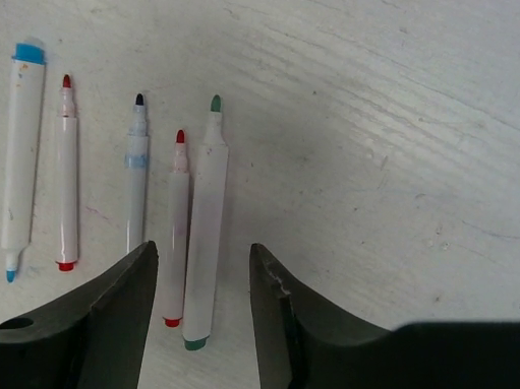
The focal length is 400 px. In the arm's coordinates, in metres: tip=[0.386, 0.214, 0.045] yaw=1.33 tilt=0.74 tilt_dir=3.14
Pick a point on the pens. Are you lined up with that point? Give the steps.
Pens: at (66, 173)
Going straight down, the gripper lands at: (217, 236)
Error right in the image ≈ -0.067 m
Error up in the image ≈ 0.027 m
Image right, in the arm's axes = (cos(yaw), sin(yaw)) = (cos(1.33), sin(1.33)) = (0.238, 0.971)
Image up, in the arm's axes = (-sin(yaw), cos(yaw)) = (-0.971, 0.238)
Move = error right · image right + error up · image up = -0.067 · (0.238, 0.971) + 0.027 · (-0.971, 0.238) = (-0.042, -0.059) m
Target = tip + move = (0.386, 0.214) + (-0.042, -0.059) = (0.344, 0.155) m
Length of the move = √((-0.042)² + (-0.059)²) = 0.072 m
Lined up (within 0.02 m)? 0.072 ≥ 0.02, so no
